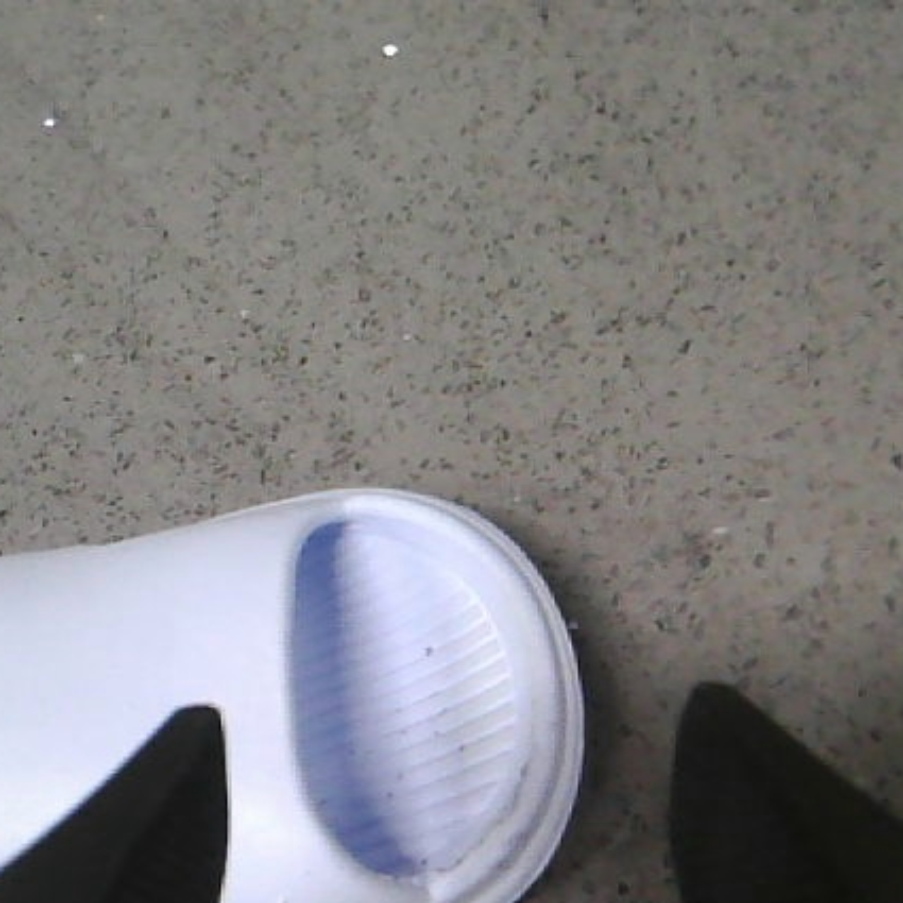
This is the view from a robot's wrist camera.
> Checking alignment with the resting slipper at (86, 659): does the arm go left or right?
Left.
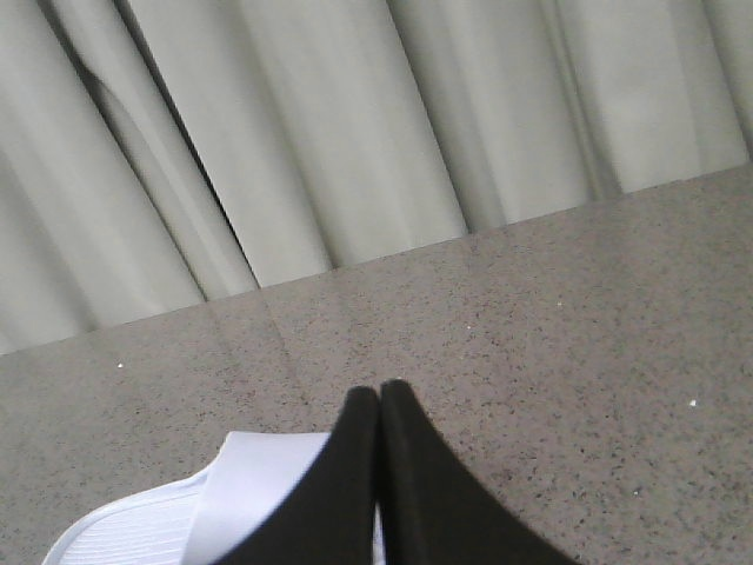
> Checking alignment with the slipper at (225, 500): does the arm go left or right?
Left.
